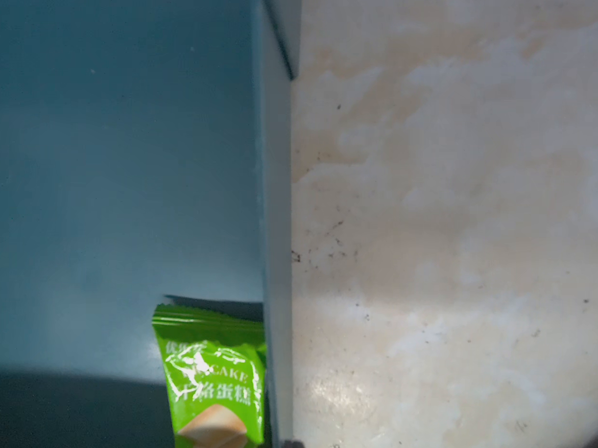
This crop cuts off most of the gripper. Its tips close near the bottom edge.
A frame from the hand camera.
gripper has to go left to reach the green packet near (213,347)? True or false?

True.

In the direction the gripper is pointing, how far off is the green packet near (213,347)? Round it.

3 cm.

